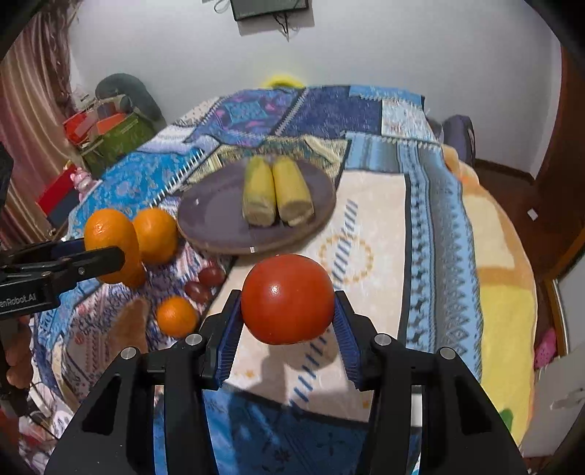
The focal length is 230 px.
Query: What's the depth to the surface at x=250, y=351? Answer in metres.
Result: I'd say 0.163 metres.
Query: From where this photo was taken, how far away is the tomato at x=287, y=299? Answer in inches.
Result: 3.7 inches or so.
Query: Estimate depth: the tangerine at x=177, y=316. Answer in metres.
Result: The camera is 0.162 metres from the tangerine at x=177, y=316.
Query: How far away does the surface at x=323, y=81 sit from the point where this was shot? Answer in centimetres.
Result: 102.6 centimetres or so.
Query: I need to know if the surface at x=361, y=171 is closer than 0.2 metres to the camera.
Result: No
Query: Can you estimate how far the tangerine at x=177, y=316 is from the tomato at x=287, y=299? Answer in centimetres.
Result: Close to 11.7 centimetres.
